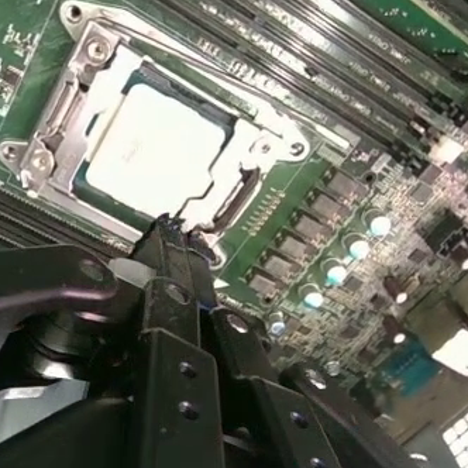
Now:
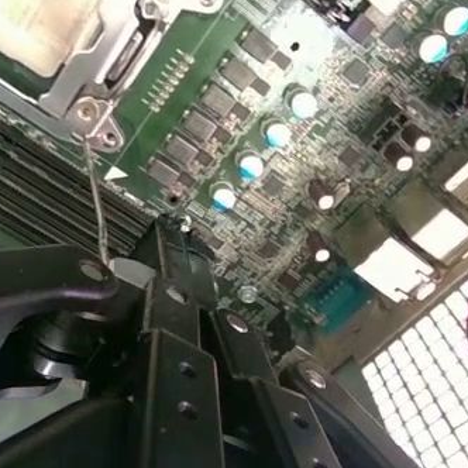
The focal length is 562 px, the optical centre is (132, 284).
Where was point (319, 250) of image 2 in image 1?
[396, 333]
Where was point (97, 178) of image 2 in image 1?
hidden
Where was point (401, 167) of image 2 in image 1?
[465, 266]
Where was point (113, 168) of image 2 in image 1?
[217, 280]
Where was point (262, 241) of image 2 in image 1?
[344, 326]
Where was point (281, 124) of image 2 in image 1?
[361, 240]
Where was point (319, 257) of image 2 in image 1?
[397, 340]
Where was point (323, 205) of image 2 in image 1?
[399, 300]
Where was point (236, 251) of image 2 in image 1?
[321, 335]
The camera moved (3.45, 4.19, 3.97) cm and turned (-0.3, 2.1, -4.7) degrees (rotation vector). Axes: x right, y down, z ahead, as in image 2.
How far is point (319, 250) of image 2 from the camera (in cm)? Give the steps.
Same point in image 1: (396, 333)
Lens distortion: small
Without the rotation = (396, 333) rotated by (0.3, -2.1, 4.7) degrees = (366, 350)
Shift in y = 350 - 250 = 100 px
Pixels from centre = 350 - 284 = 66 px
Depth = (focal length * move down - pixels from centre * move ahead) / shift = (562 * 4.19 - 66 * 3.97) / 100 = (2354.78 - 262.02) / 100 = 2092.76 / 100 = 20.9 cm
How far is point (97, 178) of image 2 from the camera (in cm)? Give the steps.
Same point in image 1: hidden, so can't triangulate
Depth by eye ≈ 20.6 cm
